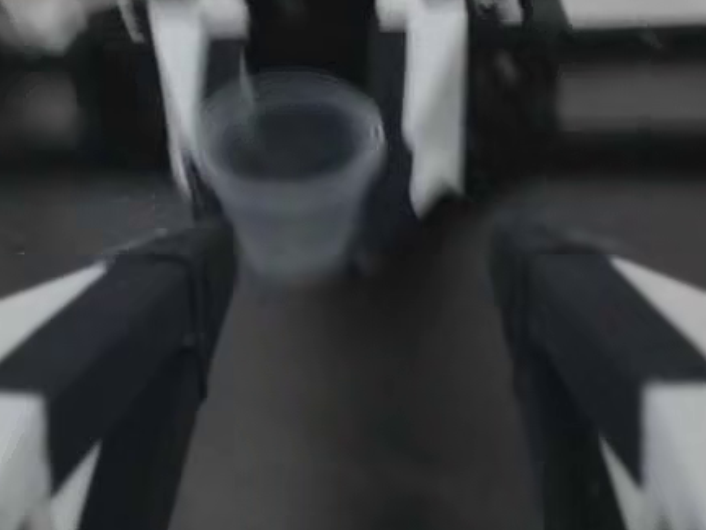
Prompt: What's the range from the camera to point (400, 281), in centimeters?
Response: About 57.4 cm

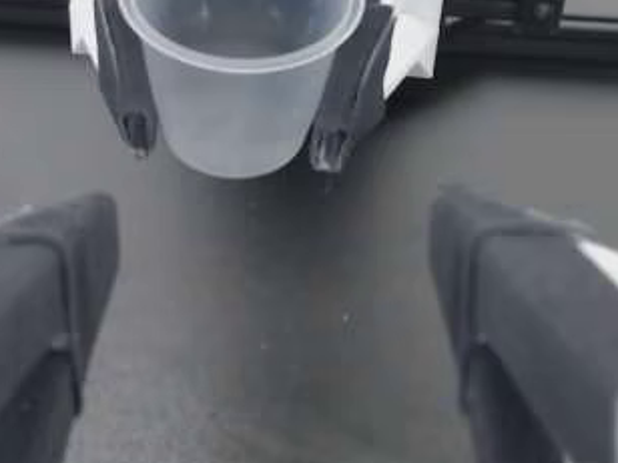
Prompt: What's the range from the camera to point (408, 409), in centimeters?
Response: About 45.2 cm

